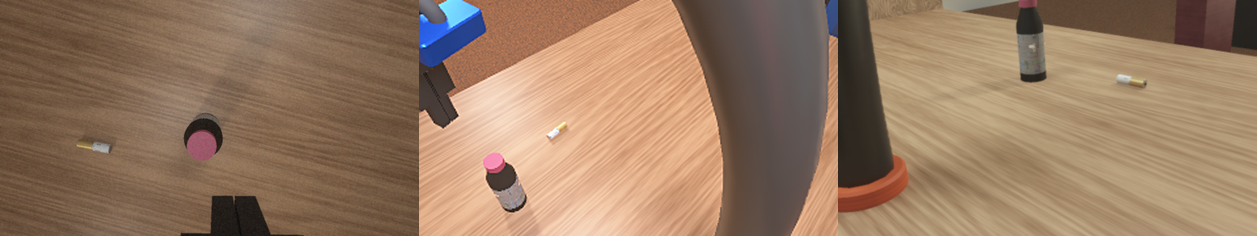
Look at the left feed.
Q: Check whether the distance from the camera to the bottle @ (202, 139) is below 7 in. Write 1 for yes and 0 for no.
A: 0
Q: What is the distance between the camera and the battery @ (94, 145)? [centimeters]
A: 37.7 cm
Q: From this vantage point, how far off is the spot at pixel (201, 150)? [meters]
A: 0.248 m
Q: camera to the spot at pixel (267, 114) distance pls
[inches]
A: 15.1 in
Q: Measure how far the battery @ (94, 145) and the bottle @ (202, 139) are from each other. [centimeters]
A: 21.5 cm
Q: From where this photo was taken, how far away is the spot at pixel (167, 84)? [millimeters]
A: 381 mm
